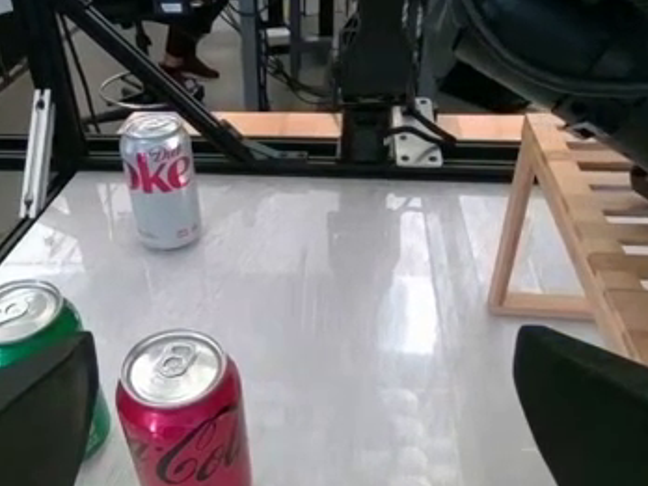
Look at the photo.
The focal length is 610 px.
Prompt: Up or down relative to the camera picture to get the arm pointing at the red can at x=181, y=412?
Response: Down

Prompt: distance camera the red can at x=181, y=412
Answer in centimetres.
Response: 29.1 centimeters

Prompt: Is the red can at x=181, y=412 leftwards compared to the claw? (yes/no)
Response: Yes

